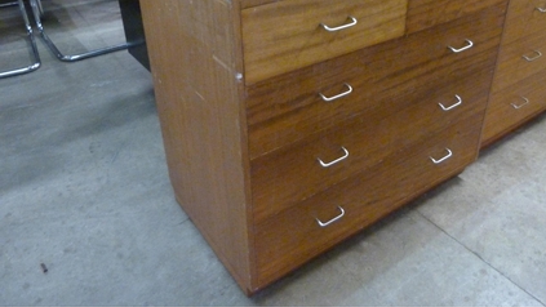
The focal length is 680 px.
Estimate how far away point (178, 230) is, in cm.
221.2
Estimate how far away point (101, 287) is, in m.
1.997
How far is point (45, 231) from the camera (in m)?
2.194
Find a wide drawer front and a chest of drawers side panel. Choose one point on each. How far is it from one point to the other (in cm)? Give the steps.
Wide drawer front: pixel (368, 79), depth: about 180.9 cm
Chest of drawers side panel: pixel (200, 106), depth: about 179.3 cm
Offset in the image plane: about 45.2 cm
Depth offset = 180.9 - 179.3 = 1.6 cm
Distance = sqrt(offset in the image plane^2 + depth offset^2) = sqrt(45.2^2 + 1.6^2) = 45.2 cm
